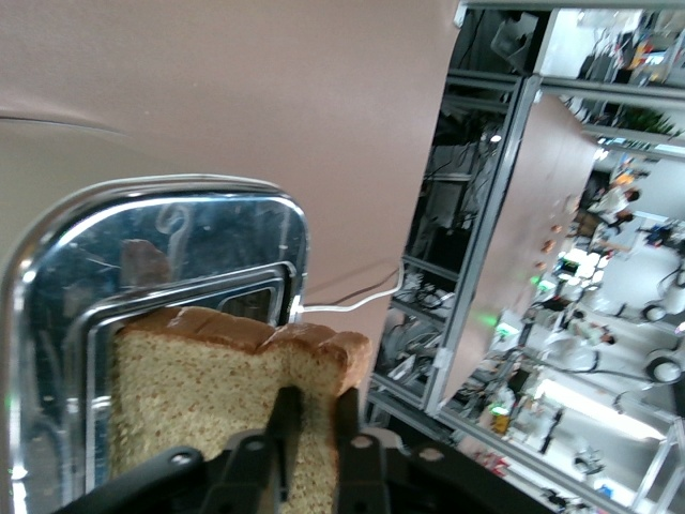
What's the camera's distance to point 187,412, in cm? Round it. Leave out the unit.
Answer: 16
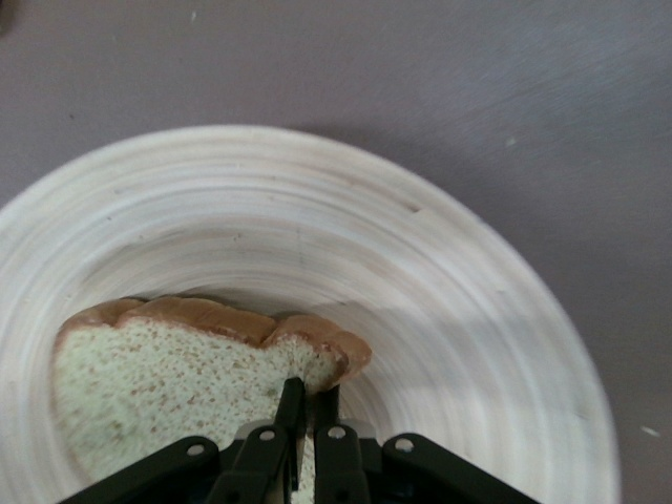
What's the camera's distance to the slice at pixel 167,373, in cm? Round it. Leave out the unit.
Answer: 17
